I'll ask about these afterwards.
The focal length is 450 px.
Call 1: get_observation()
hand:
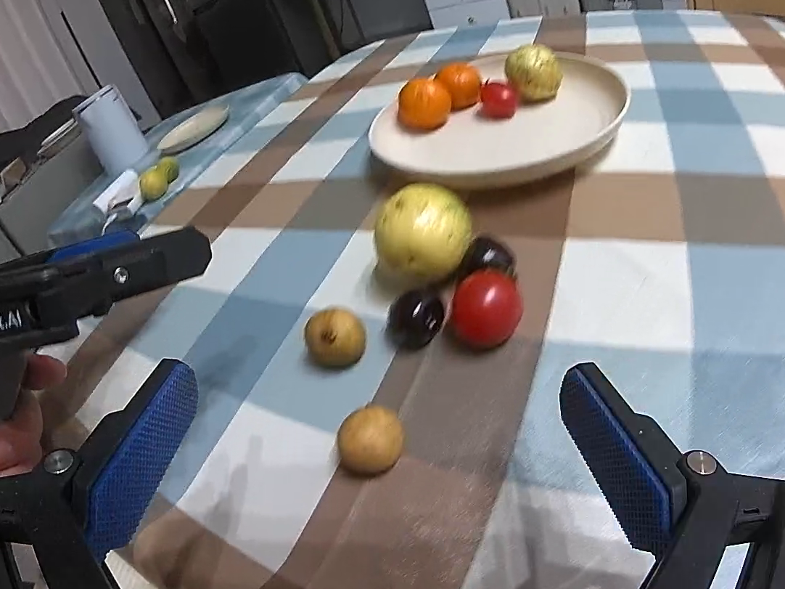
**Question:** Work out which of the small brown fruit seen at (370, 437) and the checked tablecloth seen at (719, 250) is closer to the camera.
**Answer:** the small brown fruit

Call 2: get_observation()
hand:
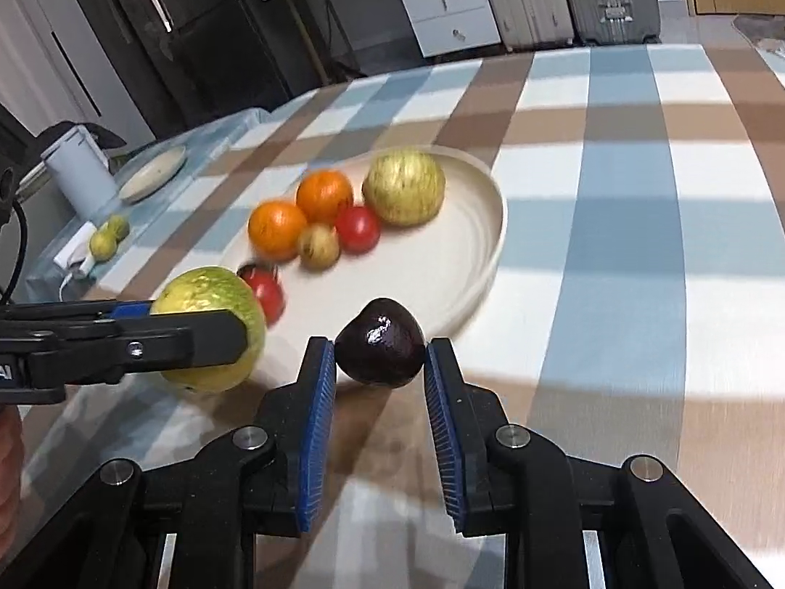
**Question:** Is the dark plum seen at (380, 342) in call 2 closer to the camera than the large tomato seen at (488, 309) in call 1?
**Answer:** yes

